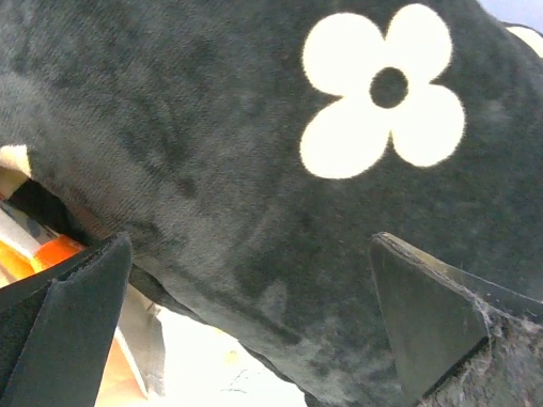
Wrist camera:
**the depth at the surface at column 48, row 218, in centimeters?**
34.1

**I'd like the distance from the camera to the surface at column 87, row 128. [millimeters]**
229

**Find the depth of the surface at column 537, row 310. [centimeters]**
7.7

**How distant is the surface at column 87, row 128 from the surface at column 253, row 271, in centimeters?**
13.1

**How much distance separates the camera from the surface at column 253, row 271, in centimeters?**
26.7

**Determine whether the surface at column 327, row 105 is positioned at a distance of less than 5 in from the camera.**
No.

